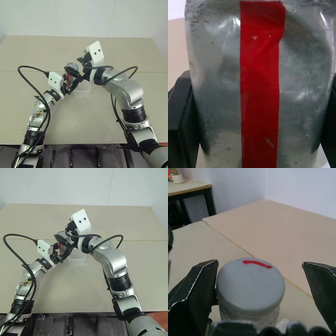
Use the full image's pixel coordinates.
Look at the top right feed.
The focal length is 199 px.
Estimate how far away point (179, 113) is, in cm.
6.1
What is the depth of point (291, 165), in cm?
6.9
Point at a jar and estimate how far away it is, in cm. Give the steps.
Location: (261, 76)
Edge pixels: (189, 58), (334, 60)
Apparent size = √((334 - 189)² + (60 - 58)²) = 145 px
Actual size ≈ 4.6 cm
Depth = focal length × actual size / apparent size = 199 × 4.6 / 145 = 6.3 cm
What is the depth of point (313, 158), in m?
0.07
